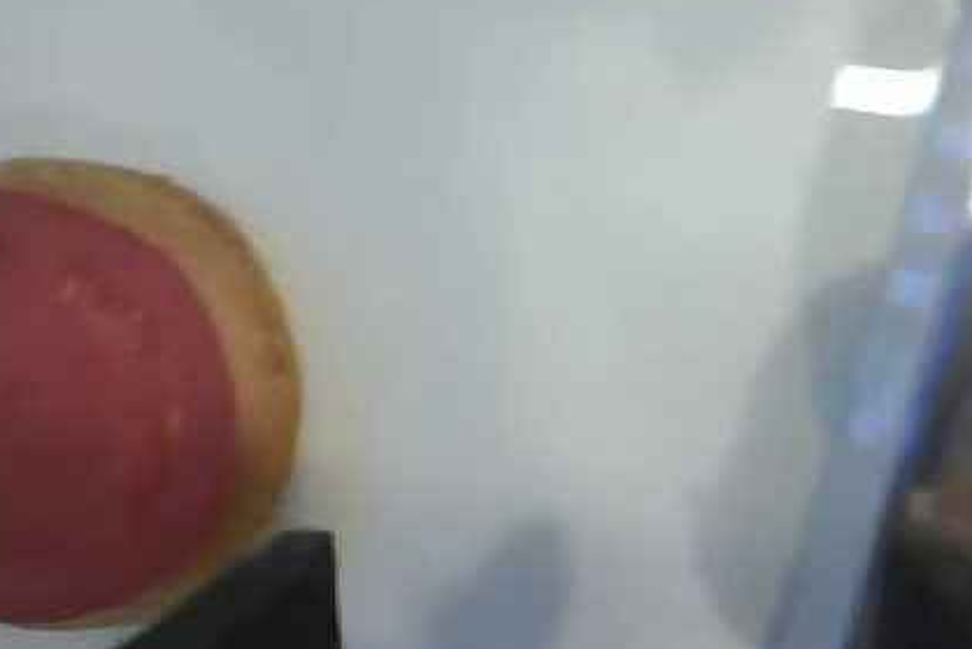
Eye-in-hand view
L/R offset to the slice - Left: 112 mm
